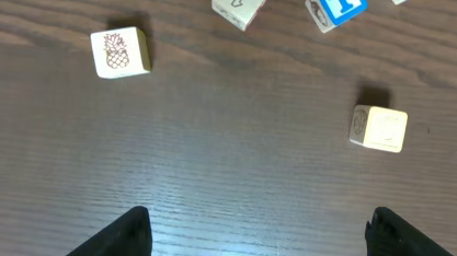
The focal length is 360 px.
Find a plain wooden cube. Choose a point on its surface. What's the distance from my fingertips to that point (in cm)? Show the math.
Where the fingertips would meet: at (253, 229), depth ≈ 9.5 cm
Plain wooden cube: at (377, 131), depth ≈ 25.8 cm
Forward = object depth - fingertip depth = 25.8 - 9.5 = 16.3 cm
Right of the fingertips ≈ 8.8 cm
Down from the fingertips ≈ -1.3 cm
Straight-line distance = √(forward² + right² + down²) = √(16.3² + 8.8² + (-1.3)²) = 18.6 cm
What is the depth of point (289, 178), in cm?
28.3
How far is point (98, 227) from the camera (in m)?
0.268
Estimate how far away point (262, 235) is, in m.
0.281
